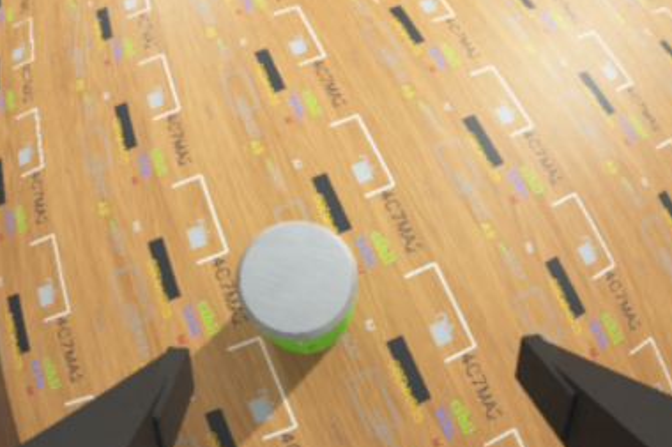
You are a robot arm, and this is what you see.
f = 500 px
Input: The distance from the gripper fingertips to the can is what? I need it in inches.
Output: approx 6.6 inches
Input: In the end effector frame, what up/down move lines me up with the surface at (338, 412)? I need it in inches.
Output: 6.6 inches down in the wrist view.
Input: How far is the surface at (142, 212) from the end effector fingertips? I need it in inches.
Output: My estimate: 13.7 inches.
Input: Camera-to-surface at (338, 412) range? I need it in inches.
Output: That's 13.8 inches.
